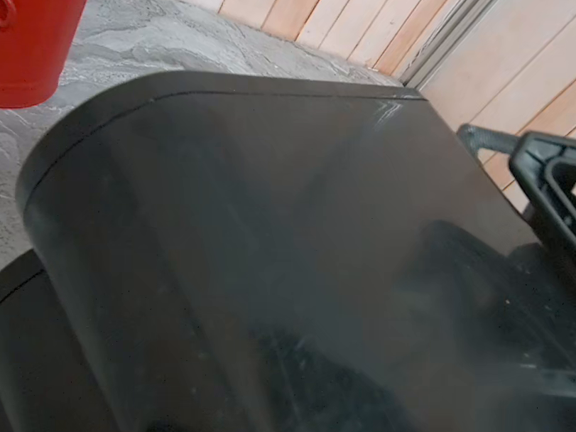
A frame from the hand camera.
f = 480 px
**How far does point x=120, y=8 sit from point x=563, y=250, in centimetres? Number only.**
43.2

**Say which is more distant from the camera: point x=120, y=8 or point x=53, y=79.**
point x=120, y=8

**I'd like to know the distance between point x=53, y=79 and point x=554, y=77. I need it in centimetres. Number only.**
68.1

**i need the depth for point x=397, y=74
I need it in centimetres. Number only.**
84.7

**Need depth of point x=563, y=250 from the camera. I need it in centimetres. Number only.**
17.9

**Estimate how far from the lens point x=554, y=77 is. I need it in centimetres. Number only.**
69.1

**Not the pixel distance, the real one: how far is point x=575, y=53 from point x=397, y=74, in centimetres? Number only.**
29.2

